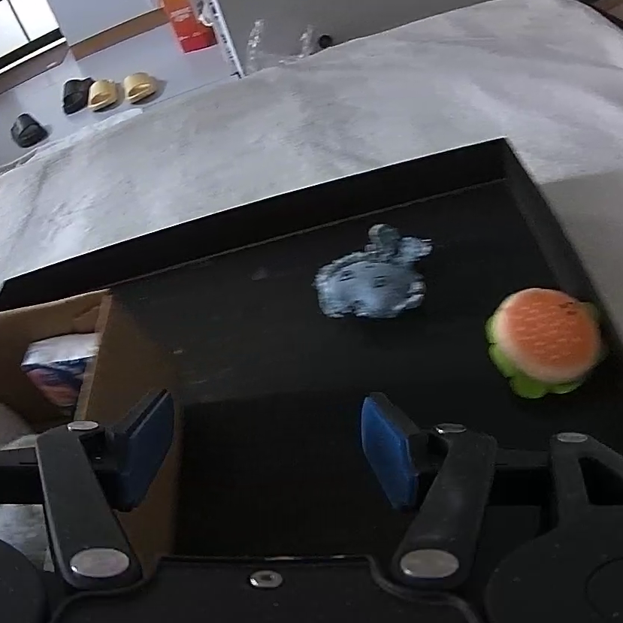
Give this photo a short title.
Gripper Above a Black Tray
Pick the farther one: the orange carton located at (184, 10) or the blue-grey fabric toy located at (370, 282). Answer in a sentence.
It would be the orange carton.
To pick up the blue-grey fabric toy located at (370, 282), how wide is it across? Answer in meters. Round it. Tell me briefly.
Probably around 0.06 m.
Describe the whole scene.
A black gripper with blue pads reaches over a black tray holding a fuzzy blue-grey item and a round orange and green toy. An open cardboard box with a few things inside is at the left. Behind the tray are a pale grey covered surface and a floor with black and yellow slippers.
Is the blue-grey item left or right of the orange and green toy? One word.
Left
